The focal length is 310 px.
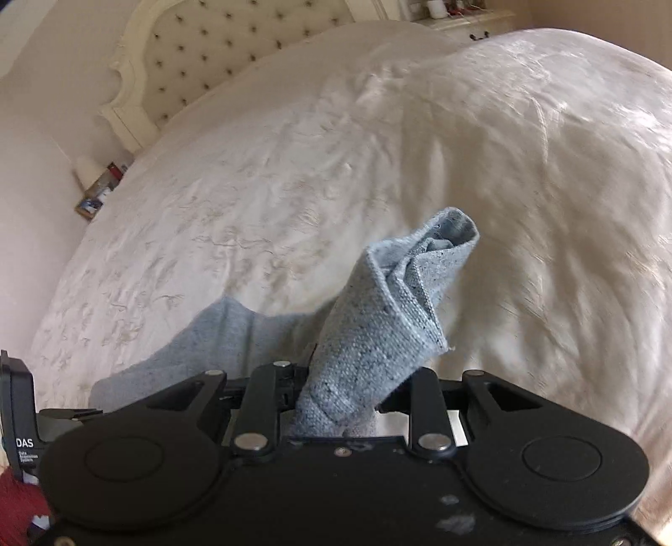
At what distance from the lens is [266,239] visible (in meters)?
0.412

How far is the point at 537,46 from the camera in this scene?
26.7 cm

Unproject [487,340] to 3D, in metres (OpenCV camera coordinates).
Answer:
(0.097, 0.041, 0.186)

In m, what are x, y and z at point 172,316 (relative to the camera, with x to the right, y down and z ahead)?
(-0.241, 0.055, 0.395)

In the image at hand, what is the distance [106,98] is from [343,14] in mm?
1643

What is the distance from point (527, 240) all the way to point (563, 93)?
178 mm

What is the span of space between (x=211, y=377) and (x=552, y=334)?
0.181m

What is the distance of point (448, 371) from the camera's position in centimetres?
19.6

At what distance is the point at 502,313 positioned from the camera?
187mm

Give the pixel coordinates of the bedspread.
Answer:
(294, 168)

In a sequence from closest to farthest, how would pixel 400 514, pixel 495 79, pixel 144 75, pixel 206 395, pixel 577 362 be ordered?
pixel 400 514, pixel 206 395, pixel 577 362, pixel 495 79, pixel 144 75

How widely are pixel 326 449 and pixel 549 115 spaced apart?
0.300 meters

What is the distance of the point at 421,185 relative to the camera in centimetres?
30.9

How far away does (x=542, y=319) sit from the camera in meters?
0.163

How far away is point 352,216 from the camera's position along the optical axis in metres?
0.359

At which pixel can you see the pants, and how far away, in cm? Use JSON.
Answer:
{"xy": [219, 336], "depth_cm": 31.6}

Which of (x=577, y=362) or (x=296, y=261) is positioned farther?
(x=296, y=261)

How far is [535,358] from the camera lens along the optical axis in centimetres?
15.6

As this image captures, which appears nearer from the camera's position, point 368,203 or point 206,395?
point 206,395

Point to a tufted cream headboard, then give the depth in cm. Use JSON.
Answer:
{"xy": [235, 46], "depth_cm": 137.5}
